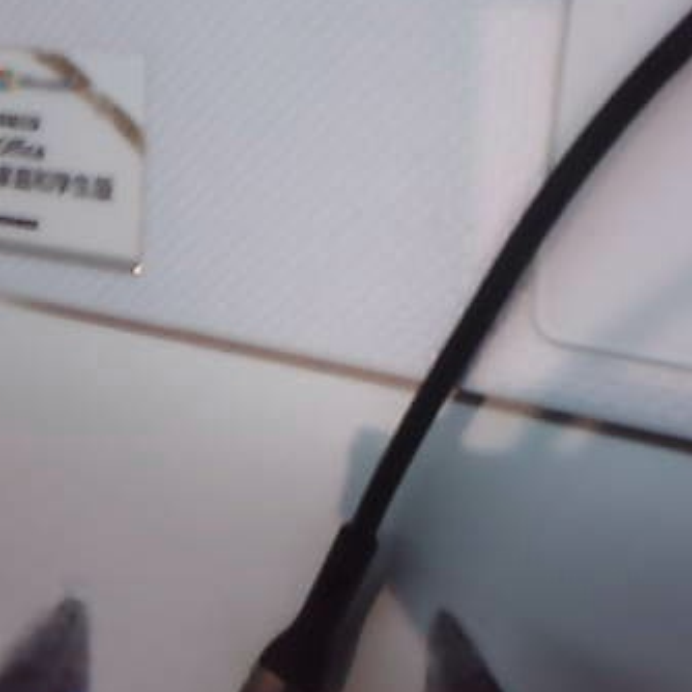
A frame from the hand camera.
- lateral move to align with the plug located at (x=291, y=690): 0.2 centimetres right
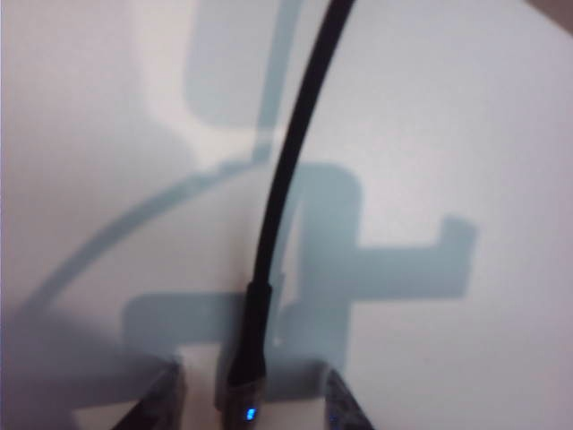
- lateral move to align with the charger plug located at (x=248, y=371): 0.1 centimetres left
